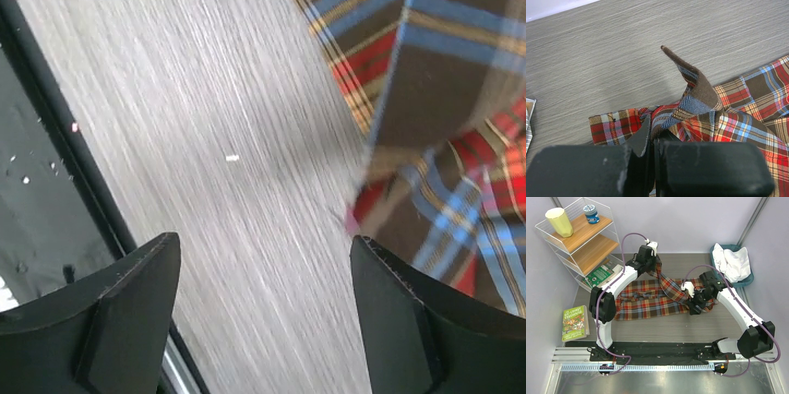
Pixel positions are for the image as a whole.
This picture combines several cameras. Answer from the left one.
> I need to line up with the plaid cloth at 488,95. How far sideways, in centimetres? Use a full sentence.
Seen from the wrist camera, the plaid cloth at 488,95 is offset from the fingertips by 9.6 cm right.
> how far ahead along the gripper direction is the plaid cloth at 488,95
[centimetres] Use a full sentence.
Ignoring sideways offset, the plaid cloth at 488,95 is ahead of the fingertips along the approach axis by 6.7 cm.
